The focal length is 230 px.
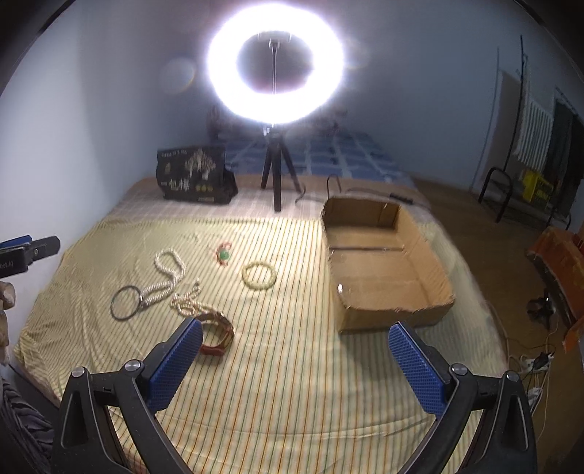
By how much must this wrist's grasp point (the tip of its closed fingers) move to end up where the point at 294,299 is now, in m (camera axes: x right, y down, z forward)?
(-0.001, 0.030, 0.195)

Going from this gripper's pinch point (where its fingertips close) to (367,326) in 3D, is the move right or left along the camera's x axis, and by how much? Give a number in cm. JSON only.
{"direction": "right", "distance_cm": 9.0}

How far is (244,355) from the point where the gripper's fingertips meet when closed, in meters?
0.168

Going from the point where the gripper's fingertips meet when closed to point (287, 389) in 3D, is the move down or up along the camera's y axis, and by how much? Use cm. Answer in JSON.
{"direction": "down", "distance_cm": 12.0}

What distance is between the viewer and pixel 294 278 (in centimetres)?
35.2

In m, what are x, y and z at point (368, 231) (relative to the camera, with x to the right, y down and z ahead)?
(0.152, -0.046, 0.442)

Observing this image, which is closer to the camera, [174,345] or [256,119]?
[174,345]

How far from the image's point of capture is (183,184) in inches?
20.53

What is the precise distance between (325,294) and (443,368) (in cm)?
27.0

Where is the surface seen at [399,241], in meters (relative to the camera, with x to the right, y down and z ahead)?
(0.213, -0.025, 0.420)

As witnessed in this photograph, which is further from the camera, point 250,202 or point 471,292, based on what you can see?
point 250,202

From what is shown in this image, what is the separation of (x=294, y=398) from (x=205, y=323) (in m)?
0.159

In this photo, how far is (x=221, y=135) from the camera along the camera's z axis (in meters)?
1.124

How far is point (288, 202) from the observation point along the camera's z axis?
543 millimetres

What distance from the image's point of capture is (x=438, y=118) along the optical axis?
129.7 centimetres

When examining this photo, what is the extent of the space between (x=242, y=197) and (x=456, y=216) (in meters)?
1.422

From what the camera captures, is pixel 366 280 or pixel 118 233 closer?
pixel 366 280

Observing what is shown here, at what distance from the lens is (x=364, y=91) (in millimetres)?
1297

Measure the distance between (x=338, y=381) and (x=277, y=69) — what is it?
0.548 metres

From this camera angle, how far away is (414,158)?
158.6cm

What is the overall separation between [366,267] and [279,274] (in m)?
0.147

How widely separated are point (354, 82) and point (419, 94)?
1.735 feet

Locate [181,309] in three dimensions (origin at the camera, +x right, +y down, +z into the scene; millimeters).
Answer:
(-170, 83, 301)

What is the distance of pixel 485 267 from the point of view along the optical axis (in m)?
0.858

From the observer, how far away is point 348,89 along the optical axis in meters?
1.309

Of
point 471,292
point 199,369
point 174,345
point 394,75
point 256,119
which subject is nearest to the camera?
point 174,345

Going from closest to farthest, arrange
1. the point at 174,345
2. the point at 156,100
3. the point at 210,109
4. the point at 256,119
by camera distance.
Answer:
1. the point at 174,345
2. the point at 256,119
3. the point at 156,100
4. the point at 210,109
